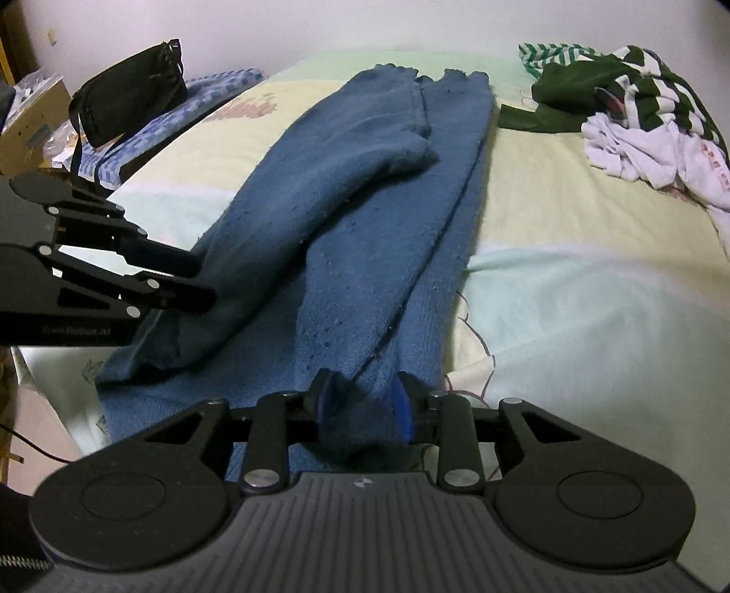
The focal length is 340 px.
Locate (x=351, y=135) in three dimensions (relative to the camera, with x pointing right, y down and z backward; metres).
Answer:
(-0.012, -0.140, -0.273)

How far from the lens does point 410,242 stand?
0.672 feet

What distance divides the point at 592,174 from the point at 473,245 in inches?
7.53

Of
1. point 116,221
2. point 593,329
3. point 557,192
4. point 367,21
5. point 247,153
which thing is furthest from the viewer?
point 367,21

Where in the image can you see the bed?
(593, 296)

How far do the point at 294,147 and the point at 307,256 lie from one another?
129 mm

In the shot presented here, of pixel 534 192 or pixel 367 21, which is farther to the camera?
pixel 367 21

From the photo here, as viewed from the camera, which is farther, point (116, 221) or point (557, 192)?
point (557, 192)

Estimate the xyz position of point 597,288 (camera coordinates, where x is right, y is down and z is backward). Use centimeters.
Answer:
(16.0, -0.5, -19.7)

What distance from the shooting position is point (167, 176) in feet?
1.119

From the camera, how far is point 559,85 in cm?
33.0

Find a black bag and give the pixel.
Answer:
[132, 91]

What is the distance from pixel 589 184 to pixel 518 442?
31.0 cm

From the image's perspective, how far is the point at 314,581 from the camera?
0.109ft

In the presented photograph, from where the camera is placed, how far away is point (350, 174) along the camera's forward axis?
0.718ft

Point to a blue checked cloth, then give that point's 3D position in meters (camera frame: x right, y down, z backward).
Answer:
(174, 109), at (-0.402, -0.393, -0.552)

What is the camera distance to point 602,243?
0.221m

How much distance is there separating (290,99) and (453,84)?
0.234 meters

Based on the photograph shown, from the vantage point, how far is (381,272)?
0.633 ft

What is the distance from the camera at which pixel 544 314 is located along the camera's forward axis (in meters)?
0.191
